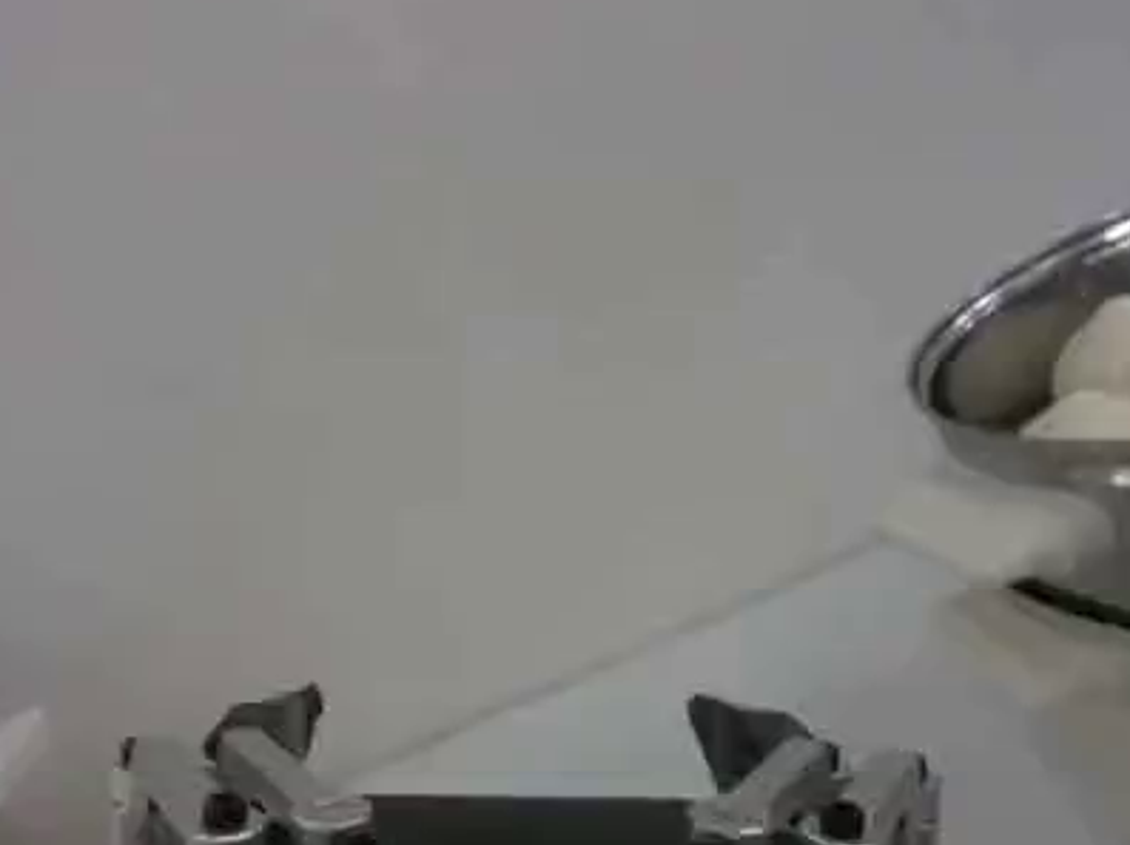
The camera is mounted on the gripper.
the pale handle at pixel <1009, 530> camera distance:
0.316 m
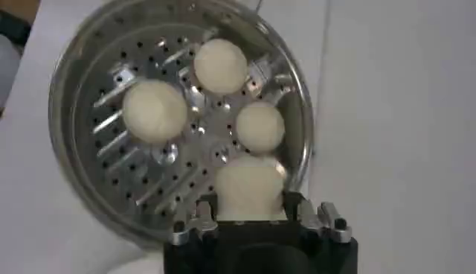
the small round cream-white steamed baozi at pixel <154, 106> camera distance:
0.266 m
